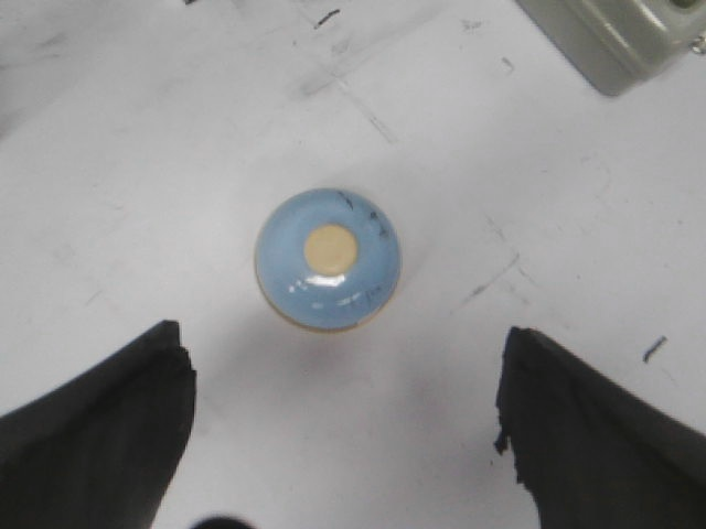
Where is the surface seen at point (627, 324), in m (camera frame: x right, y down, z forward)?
(0.122, 0.038, 0.243)

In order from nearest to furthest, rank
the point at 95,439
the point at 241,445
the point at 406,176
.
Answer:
1. the point at 95,439
2. the point at 241,445
3. the point at 406,176

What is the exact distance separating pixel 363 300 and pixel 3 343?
5.90 inches

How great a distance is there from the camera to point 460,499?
0.227m

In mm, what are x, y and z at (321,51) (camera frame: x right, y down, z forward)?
(-15, -88, 252)

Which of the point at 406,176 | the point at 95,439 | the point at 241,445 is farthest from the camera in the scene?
the point at 406,176

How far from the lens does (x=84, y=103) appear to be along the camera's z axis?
24.1 cm

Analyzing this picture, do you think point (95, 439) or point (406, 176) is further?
point (406, 176)

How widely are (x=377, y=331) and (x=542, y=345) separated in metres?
0.137

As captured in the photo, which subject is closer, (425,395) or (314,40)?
(425,395)

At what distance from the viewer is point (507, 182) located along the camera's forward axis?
0.816 ft

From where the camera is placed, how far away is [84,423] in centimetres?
7.6

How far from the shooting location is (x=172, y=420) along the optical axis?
0.103 meters

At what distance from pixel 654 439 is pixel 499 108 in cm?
20.2

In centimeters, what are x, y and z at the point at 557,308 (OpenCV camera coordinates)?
(9.1, 3.0, 24.2)

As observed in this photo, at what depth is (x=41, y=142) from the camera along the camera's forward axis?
237 mm

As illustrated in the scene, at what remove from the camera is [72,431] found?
7.3cm

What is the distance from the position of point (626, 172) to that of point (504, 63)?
0.249 ft

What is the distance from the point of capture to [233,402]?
0.227 m

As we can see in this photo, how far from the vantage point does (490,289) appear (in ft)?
0.790

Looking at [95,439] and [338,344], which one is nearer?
[95,439]

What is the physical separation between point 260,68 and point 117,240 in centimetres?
10.0

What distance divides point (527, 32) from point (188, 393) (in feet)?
0.754
